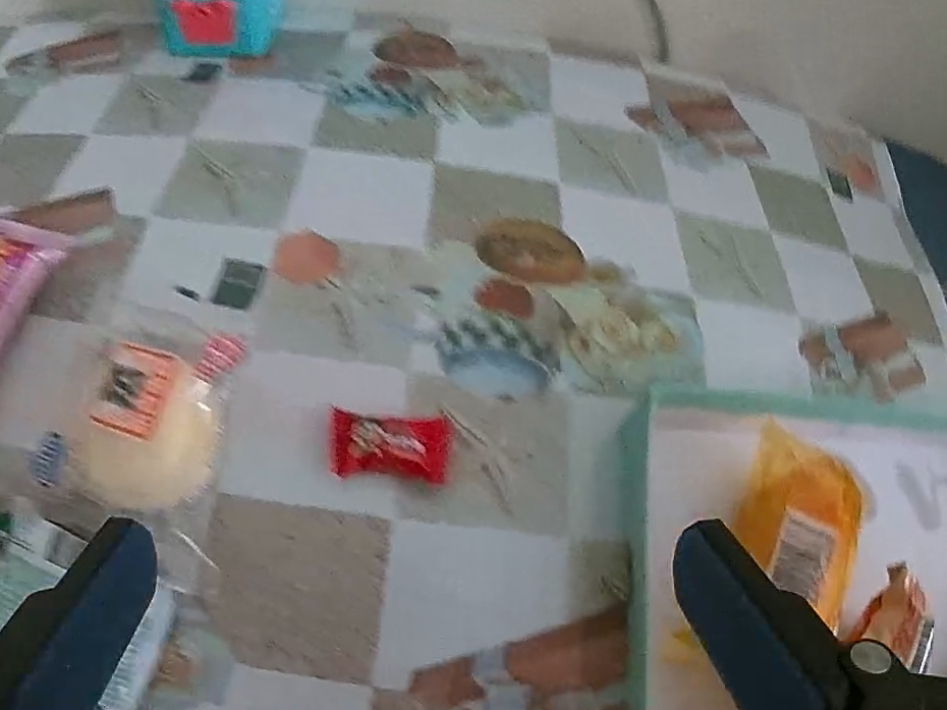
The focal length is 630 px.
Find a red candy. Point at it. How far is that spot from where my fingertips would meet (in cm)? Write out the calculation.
Where the fingertips would meet: pixel (409, 510), depth ≈ 13.1 cm
Red candy: pixel (410, 448), depth ≈ 21.9 cm
Forward = object depth − fingertip depth = 21.9 − 13.1 = 8.8 cm
Right of the fingertips ≈ 0.0 cm
Down from the fingertips ≈ 0.1 cm
Distance = √(forward² + right² + down²) = √(8.8² + 0.0² + 0.1²) = 8.8 cm
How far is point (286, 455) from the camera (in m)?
0.23
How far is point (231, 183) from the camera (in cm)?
29.7
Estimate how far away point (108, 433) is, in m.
0.18
